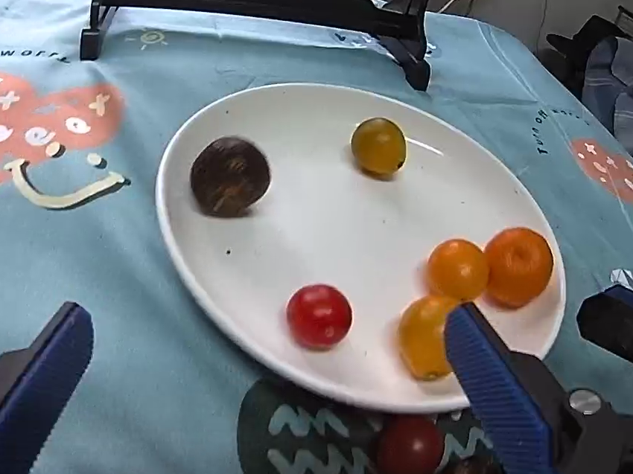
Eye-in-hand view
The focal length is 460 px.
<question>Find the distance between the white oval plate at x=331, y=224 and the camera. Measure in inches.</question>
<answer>About 11.0 in.</answer>
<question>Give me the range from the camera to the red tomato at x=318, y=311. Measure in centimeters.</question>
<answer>About 19.6 cm.</answer>
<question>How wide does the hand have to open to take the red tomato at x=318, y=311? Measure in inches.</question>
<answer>About 1.2 in.</answer>
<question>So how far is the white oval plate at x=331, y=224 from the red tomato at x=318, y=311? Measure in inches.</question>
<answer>About 3.5 in.</answer>
